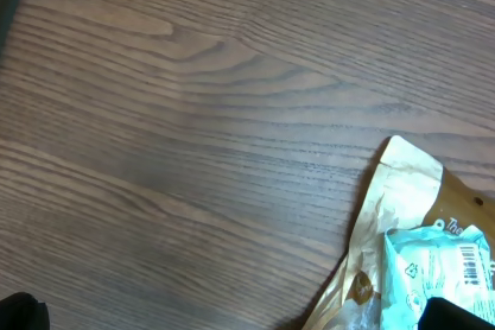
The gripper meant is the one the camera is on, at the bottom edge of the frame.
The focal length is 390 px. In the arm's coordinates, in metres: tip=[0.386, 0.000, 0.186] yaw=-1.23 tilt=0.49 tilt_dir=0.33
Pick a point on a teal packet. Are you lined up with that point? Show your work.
Teal packet: pixel (436, 264)
Going straight down, the gripper lands at: (223, 233)
Offset right in the image ~ 0.132 m
Offset up in the image ~ -0.013 m
Image right, in the arm's axes = (cos(yaw), sin(yaw)) = (cos(-1.23), sin(-1.23)) = (0.334, -0.942)
Image up, in the arm's axes = (-sin(yaw), cos(yaw)) = (0.942, 0.334)
Move = offset right * image right + offset up * image up = 0.132 * (0.334, -0.942) + (-0.013) * (0.942, 0.334) = (0.032, -0.129) m
New position = tip + move = (0.386, 0.000) + (0.032, -0.129) = (0.418, -0.129) m
Length of the move = sqrt(0.032**2 + (-0.129)**2) = 0.133 m
Lined up (within 0.02 m)? 0.133 >= 0.02, so no
